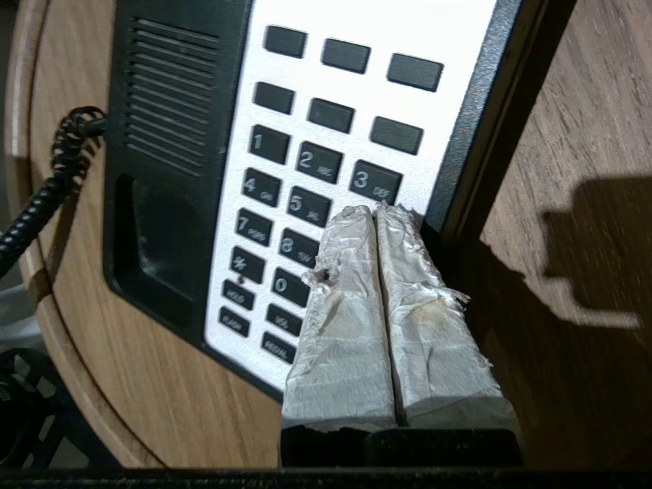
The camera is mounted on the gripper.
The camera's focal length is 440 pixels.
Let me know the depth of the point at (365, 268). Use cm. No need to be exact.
10 centimetres
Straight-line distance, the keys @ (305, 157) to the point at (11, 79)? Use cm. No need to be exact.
25 centimetres
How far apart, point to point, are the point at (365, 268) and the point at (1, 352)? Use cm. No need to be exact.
59 centimetres
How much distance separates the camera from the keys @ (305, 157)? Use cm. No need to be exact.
14 centimetres
